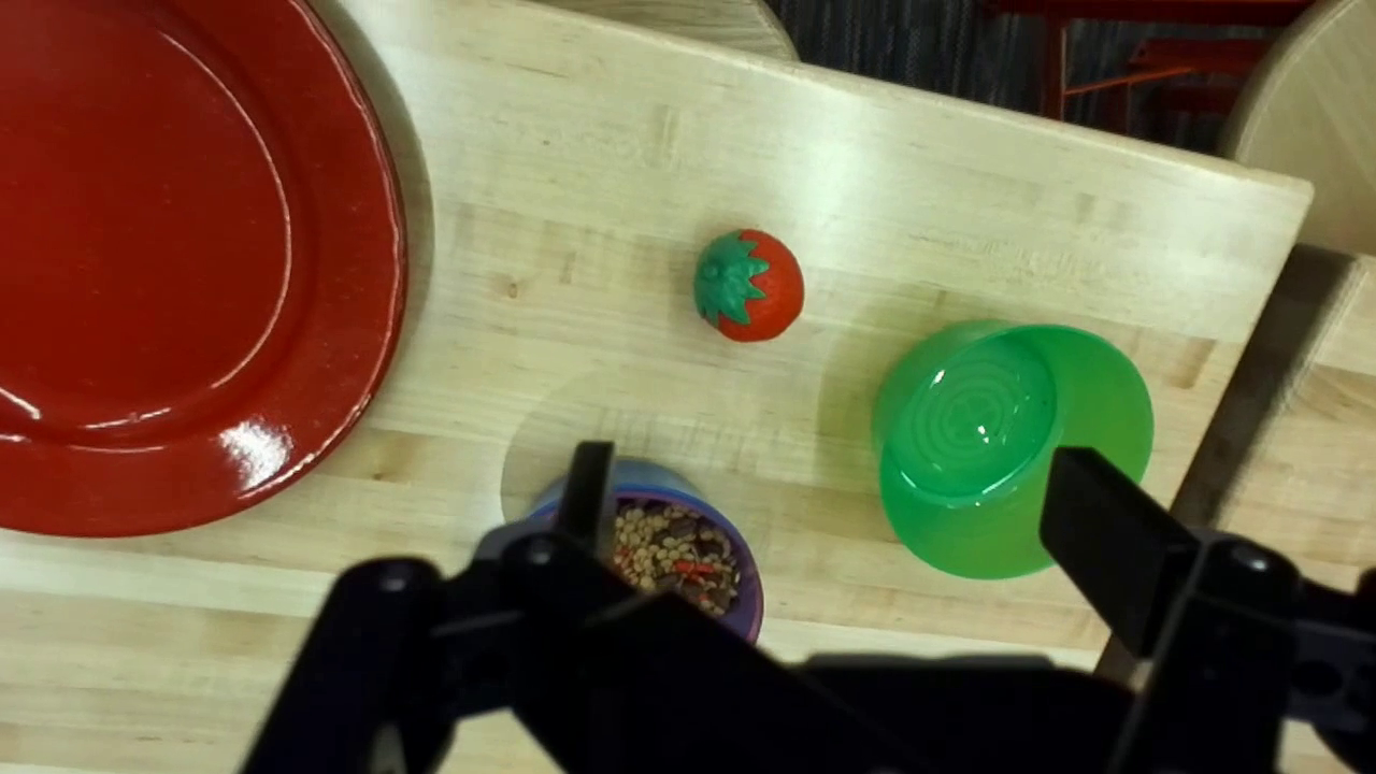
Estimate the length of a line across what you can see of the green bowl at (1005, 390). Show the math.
True span ≈ 12.2 cm
Edge pixels: (874, 449), (1150, 449)
Span in pixels = 1150 - 874 = 276 px
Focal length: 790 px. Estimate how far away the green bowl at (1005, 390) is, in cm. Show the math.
Distance = focal length * true span / span in pixels = 790 * 12.2 / 276 = 34.9 cm
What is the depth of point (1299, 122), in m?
0.653
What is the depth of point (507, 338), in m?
0.336
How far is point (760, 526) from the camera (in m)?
0.382
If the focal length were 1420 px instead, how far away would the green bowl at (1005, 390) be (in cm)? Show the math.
Distance = focal length * true span / span in pixels = 1420 * 12.2 / 276 = 62.8 cm
